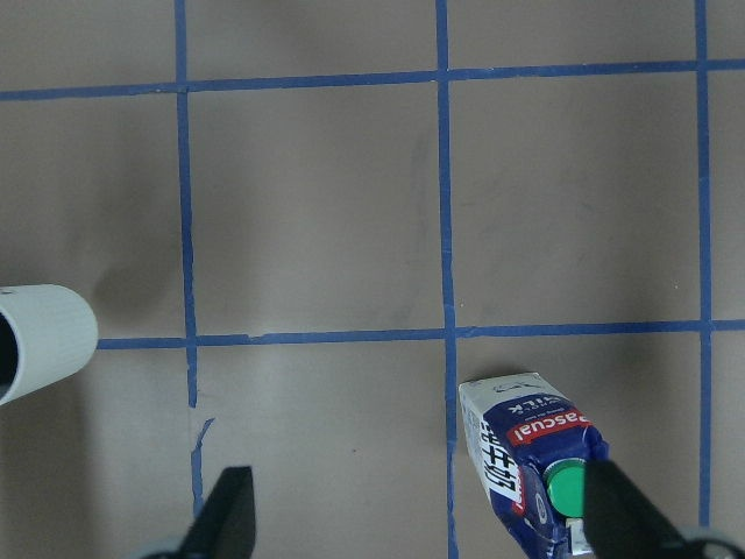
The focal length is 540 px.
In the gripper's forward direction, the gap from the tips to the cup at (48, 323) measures 9.7 in.
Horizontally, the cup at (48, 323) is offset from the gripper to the left.
